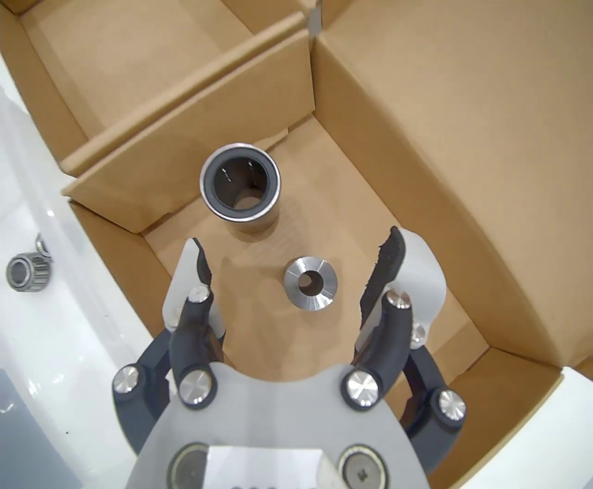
distant one of point [179, 241], the small steel collar at [310, 285]:
point [179, 241]
direct distance the small steel collar at [310, 285]–point [117, 13] (meters):
0.361
the dark-lined metal sleeve at [241, 184] distance from lens (meters):
0.181
